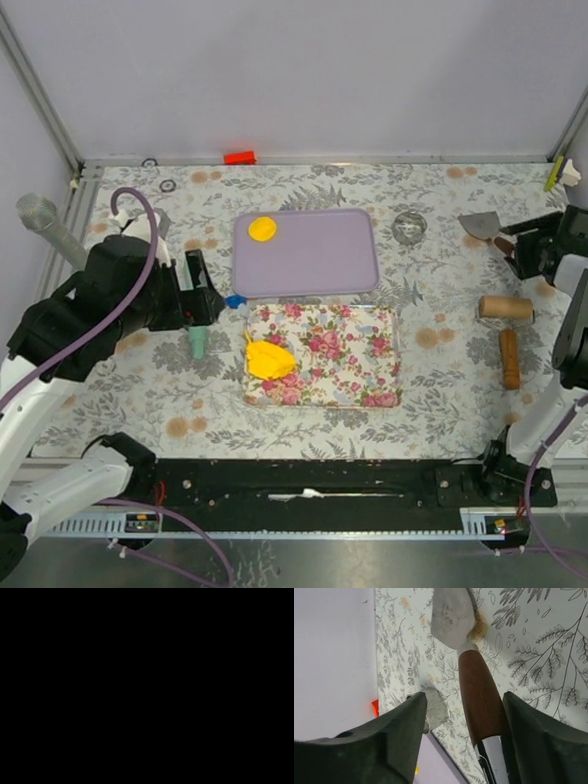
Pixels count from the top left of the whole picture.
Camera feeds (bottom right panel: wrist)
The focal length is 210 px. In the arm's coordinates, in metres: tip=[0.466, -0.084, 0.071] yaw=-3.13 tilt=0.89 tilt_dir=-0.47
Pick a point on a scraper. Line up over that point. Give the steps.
Scraper: at (452, 615)
Going straight down, the gripper lands at: (518, 666)
Gap right in the picture ~ -0.089 m
Gap up in the picture ~ 0.031 m
Picture right, in the arm's axes = (cos(yaw), sin(yaw)) = (cos(-3.13), sin(-3.13)) = (-1.000, -0.012)
Picture up, in the arm's axes = (-sin(yaw), cos(yaw)) = (0.012, -1.000)
Move = gap right * picture right + gap up * picture up = -0.089 * (-1.000, -0.012) + 0.031 * (0.012, -1.000) = (0.089, -0.030) m
New position = tip + move = (0.466, -0.084) + (0.089, -0.030) = (0.555, -0.114) m
Distance to move = sqrt(0.089**2 + (-0.030)**2) = 0.094 m
Lined up before the move (within 0.02 m)? 0.094 >= 0.02, so no
